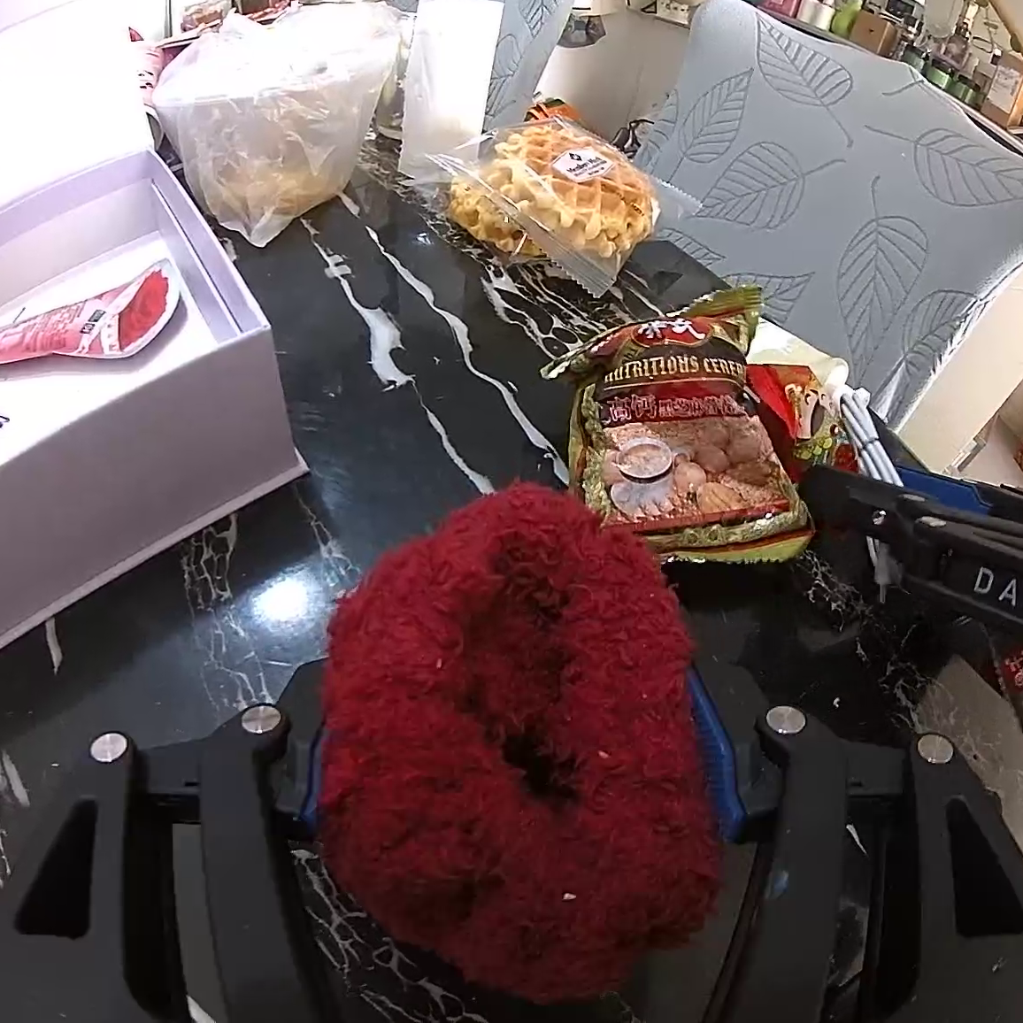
After a horizontal flip (left swapped with right), which half of the image would the cereal packet at pixel [684, 449] be in, left or right?
Left.
To centre the cereal packet at pixel [684, 449] in a zoomed-in view, which direction should the view window pan, right or left?
Right.
